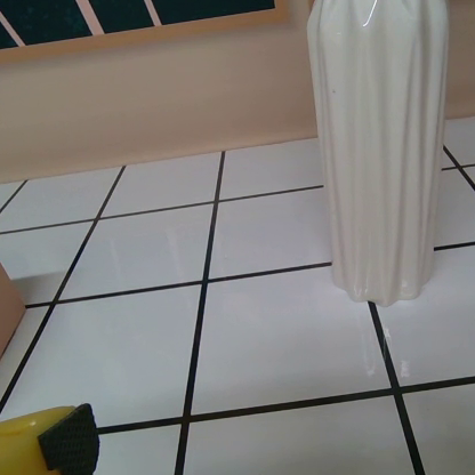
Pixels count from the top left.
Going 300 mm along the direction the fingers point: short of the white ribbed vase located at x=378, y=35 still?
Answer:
no
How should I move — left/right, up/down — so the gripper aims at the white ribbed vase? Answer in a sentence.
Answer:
The horizontal and vertical correction to target the white ribbed vase is 25 mm right and 73 mm up.
